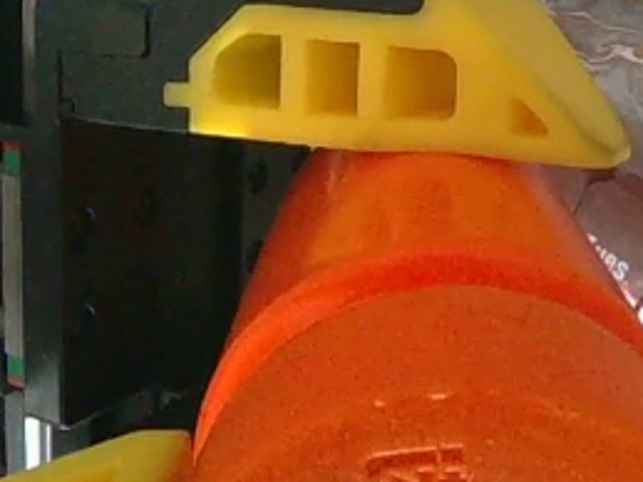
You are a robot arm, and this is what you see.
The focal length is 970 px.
Prompt: For this photo, is point [284, 391] or point [554, 70] closer to the camera?
Response: Point [284, 391]

Prompt: For this photo, is point [400, 11] or point [597, 190] closer to the camera?
Response: Point [400, 11]

Prompt: For this image, determine the depth of point [547, 339].
Response: 7.9 cm

Prompt: how far away is point [306, 371] from the camera in this shot
Response: 8.1 cm

Prompt: Where along the depth axis is point [363, 286], counting from the camera?
Response: 9.2 cm

Prompt: Can you estimate how far point [306, 371] is from point [284, 391]?
Response: 0.2 cm

